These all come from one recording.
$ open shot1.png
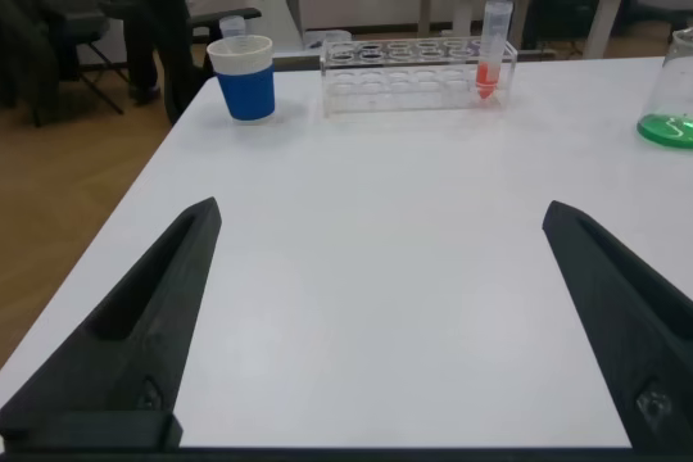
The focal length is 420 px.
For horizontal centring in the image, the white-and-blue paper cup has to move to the right.
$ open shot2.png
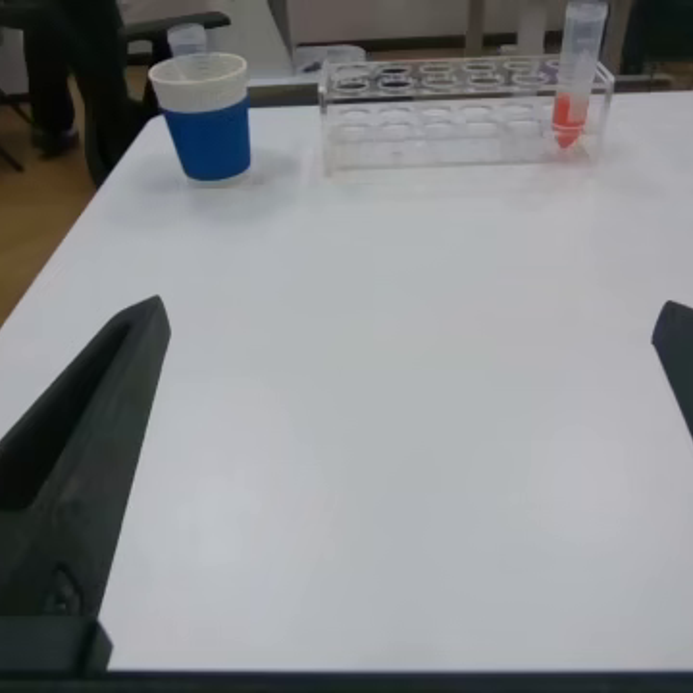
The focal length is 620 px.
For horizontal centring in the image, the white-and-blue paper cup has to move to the right.
